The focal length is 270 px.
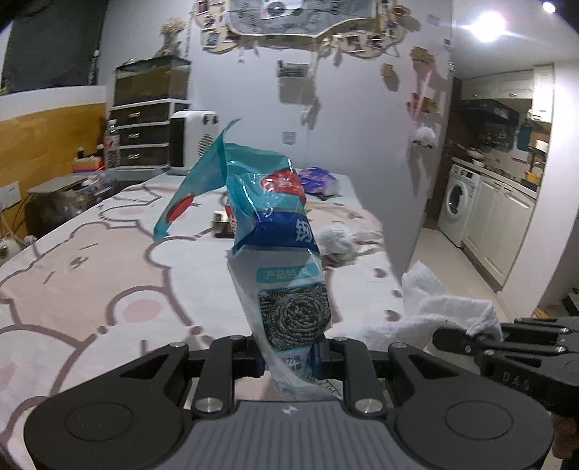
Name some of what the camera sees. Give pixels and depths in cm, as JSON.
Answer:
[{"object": "bed", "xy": [91, 289], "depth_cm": 29.2}]

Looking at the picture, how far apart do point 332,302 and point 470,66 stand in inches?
122.28

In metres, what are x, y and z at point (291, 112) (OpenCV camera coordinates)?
(0.011, -0.638, 1.015)

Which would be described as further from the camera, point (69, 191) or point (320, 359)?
point (69, 191)

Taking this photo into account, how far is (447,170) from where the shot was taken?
9.112ft

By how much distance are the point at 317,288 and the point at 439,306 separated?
0.13m

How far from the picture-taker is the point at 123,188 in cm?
91.7

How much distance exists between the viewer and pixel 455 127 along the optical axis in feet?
8.38

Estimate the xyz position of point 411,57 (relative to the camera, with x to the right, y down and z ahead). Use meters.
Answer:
(0.517, -0.869, 0.796)

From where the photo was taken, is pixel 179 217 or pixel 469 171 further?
pixel 469 171

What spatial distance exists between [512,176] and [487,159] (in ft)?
1.72

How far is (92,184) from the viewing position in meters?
0.77

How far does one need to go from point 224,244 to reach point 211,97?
943 millimetres

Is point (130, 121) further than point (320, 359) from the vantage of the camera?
Yes

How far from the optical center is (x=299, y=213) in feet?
0.38

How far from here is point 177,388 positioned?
0.243 ft

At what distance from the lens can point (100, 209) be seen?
53.9 cm

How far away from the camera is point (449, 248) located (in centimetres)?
242.4
